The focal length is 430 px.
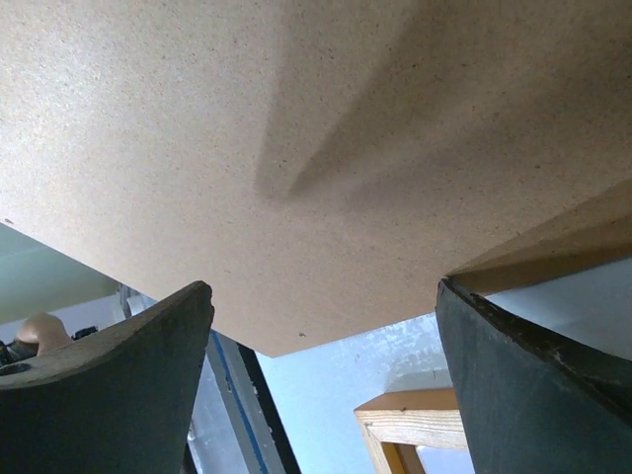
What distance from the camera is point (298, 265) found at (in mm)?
174

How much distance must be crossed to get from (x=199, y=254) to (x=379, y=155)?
0.375 ft

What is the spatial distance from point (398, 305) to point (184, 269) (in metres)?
0.108

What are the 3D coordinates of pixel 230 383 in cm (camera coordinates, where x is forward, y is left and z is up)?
(44.6, 8.9, -15.4)

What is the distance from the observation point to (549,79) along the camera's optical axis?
79 mm

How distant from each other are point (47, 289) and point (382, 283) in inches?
83.38

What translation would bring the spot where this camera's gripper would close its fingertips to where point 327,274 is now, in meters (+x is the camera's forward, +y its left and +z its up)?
(0.022, -0.002, 0.003)

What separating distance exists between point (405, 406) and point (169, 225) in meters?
0.124

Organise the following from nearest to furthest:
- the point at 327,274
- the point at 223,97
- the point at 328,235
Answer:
the point at 223,97 → the point at 328,235 → the point at 327,274

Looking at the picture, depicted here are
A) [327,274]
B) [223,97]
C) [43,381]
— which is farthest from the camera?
[327,274]

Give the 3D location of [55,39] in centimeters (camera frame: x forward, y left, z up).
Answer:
(11.0, 6.7, 5.1)

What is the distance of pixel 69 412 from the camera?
67mm

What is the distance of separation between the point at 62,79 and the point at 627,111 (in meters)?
0.141

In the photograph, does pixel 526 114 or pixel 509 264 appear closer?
pixel 526 114

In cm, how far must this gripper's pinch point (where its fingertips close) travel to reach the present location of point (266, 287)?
6.1

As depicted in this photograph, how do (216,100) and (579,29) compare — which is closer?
(579,29)

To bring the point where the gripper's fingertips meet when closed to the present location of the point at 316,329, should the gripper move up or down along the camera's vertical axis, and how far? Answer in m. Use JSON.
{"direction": "down", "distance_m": 0.031}

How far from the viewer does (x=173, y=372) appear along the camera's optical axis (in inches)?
4.36

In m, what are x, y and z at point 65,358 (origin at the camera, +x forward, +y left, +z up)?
(0.082, 0.048, -0.023)

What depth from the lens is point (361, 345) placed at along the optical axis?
0.220m

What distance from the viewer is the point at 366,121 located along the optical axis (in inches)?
4.00

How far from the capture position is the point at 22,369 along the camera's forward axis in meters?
0.074

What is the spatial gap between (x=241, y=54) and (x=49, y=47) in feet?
0.185

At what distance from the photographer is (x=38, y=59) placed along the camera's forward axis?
119mm

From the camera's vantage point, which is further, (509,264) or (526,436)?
(509,264)

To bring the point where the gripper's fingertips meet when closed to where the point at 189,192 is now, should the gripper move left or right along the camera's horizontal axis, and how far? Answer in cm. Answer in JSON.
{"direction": "left", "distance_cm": 4.8}

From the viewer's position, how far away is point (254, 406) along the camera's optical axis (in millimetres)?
400
